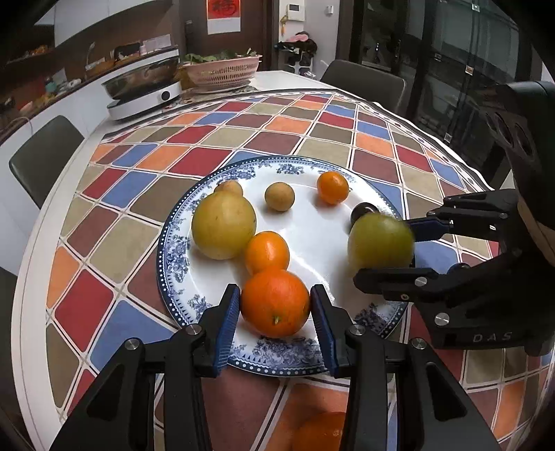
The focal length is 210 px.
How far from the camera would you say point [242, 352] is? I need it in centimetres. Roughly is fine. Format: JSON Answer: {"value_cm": 11}
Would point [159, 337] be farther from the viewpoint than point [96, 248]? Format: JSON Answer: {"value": false}
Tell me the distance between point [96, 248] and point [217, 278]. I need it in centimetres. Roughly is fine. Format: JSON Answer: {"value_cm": 15}
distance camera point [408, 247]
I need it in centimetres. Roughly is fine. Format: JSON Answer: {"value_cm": 12}
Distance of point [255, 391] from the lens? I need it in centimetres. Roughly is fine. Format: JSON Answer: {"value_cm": 11}
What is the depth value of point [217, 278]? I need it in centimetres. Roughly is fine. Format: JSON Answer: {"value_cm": 15}
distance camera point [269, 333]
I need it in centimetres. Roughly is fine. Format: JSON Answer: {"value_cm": 11}
